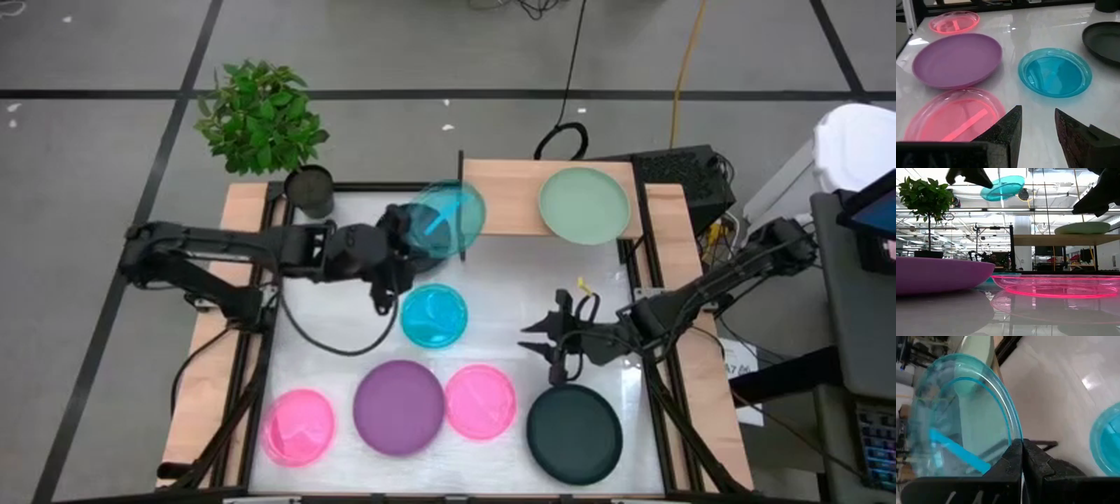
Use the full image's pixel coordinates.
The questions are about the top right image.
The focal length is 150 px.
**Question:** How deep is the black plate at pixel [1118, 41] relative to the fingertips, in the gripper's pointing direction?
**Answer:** 32.5 centimetres.

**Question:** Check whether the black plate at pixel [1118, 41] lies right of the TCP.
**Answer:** Yes.

